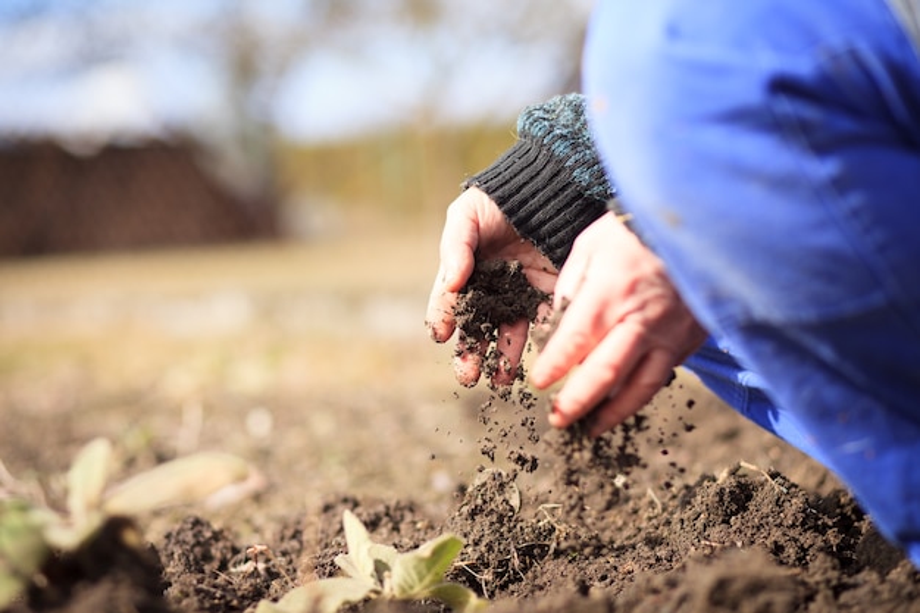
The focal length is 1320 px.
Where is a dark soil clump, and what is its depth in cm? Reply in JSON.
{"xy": [494, 306], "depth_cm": 92.2}
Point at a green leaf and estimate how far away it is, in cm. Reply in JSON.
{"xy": [177, 482], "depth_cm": 75.6}
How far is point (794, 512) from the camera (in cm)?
87.6
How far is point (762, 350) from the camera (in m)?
0.727
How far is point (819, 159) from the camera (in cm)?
69.3
